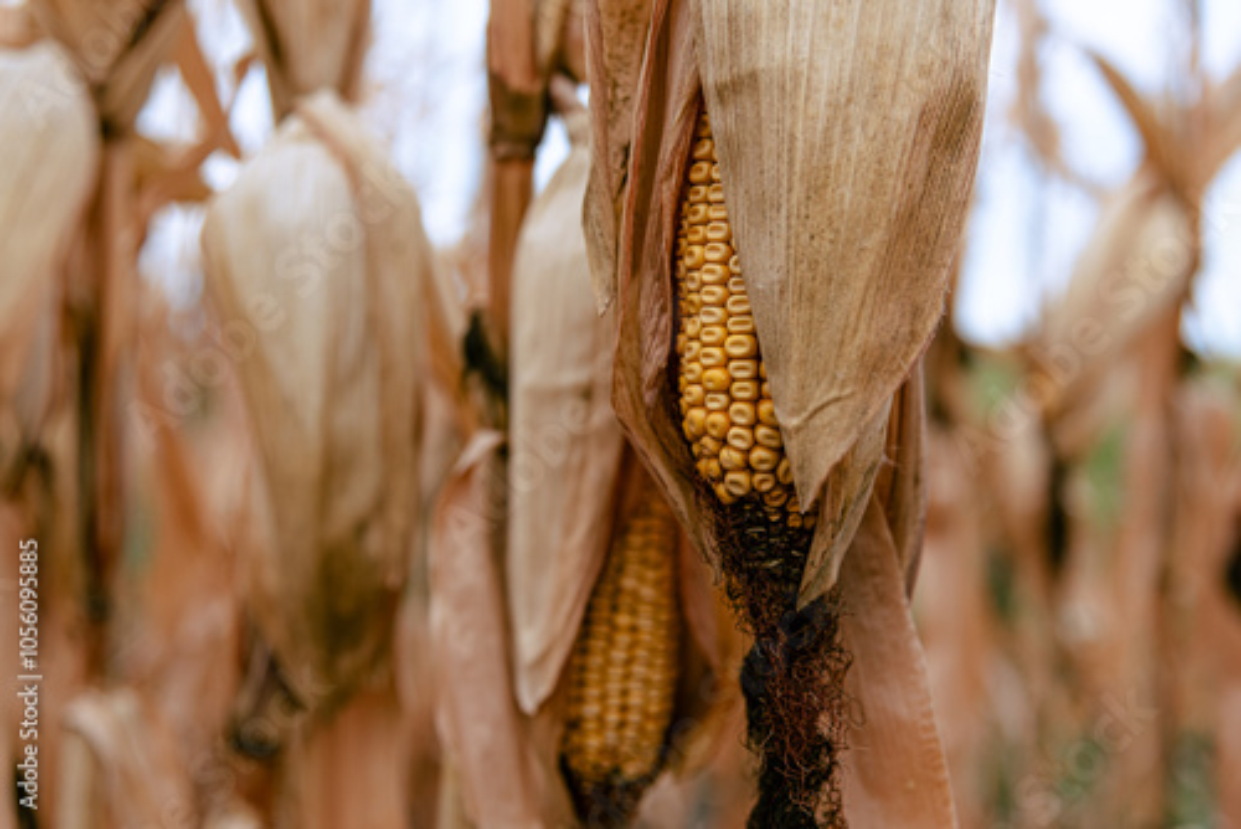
The length of the papery husk at pixel <328, 385> is what? Answer in a sentence.
The longest measurement of the papery husk at pixel <328, 385> is around 9.1 inches.
How far into the scene is the papery husk at pixel <328, 385>, counting from the camera? Answer in a sentence.
Along the camera's viewing axis, the papery husk at pixel <328, 385> is 27.3 inches out.
What's the distance from my viewpoint to the corn cob at pixel <725, 353>? Answer in a sentence.
From the look of it, the corn cob at pixel <725, 353> is 20.2 inches from the camera.
How wide is the papery husk at pixel <328, 385> where the fingers would close on it? Answer in a sentence.
The papery husk at pixel <328, 385> is approximately 2.7 inches in width.
